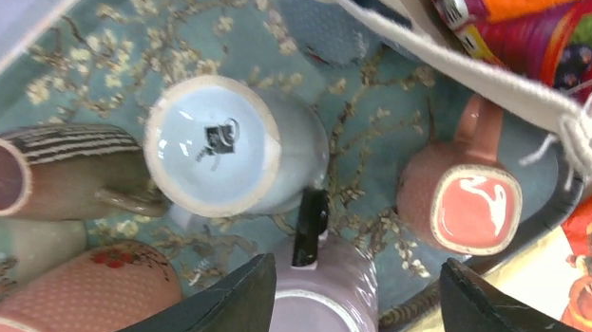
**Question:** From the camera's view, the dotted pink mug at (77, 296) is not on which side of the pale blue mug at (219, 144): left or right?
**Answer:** right

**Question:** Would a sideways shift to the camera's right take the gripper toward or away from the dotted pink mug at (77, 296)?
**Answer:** away from

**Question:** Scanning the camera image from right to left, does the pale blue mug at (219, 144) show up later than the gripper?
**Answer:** yes

